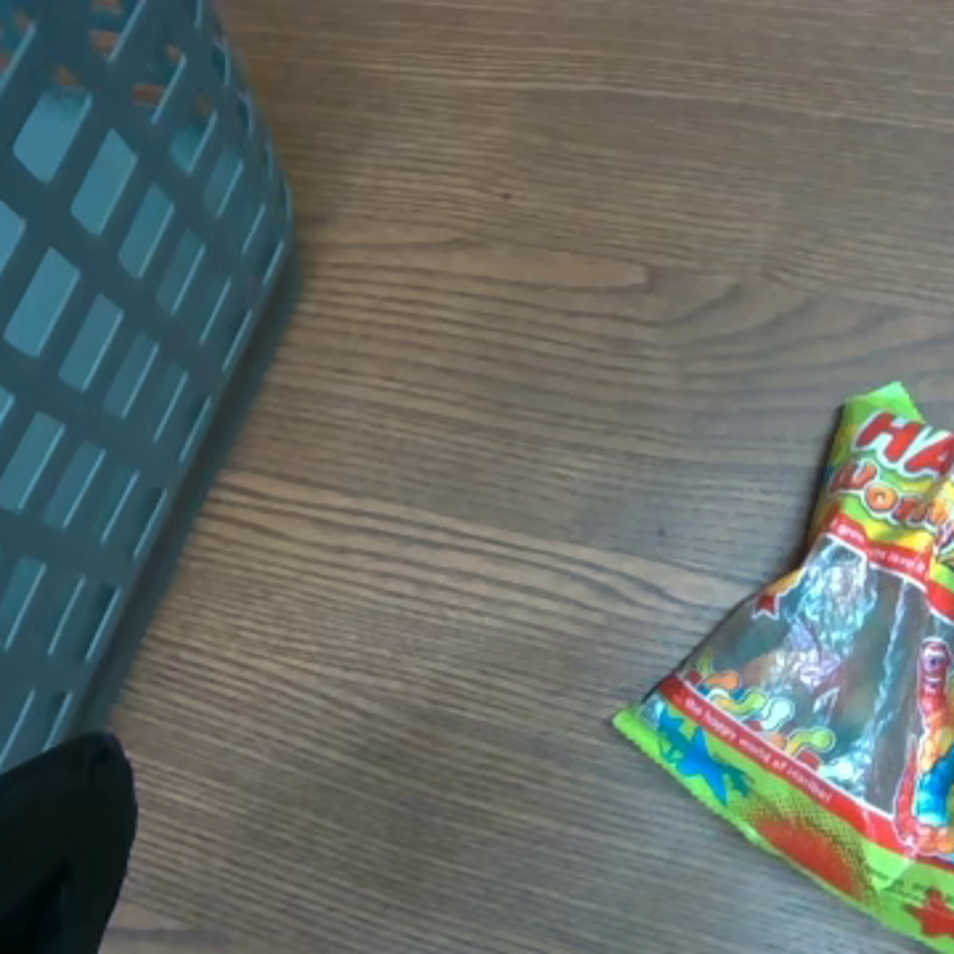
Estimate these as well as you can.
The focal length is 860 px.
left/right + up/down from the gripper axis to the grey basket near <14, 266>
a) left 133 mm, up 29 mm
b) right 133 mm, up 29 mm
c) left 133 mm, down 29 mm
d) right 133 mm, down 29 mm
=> a
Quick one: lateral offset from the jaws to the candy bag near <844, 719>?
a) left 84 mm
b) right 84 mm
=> b
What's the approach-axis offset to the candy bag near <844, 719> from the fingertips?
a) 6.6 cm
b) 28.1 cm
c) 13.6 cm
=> c
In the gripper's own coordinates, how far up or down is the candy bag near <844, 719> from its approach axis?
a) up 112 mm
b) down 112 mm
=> b
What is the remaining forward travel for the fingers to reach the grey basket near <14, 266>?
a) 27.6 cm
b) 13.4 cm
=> b
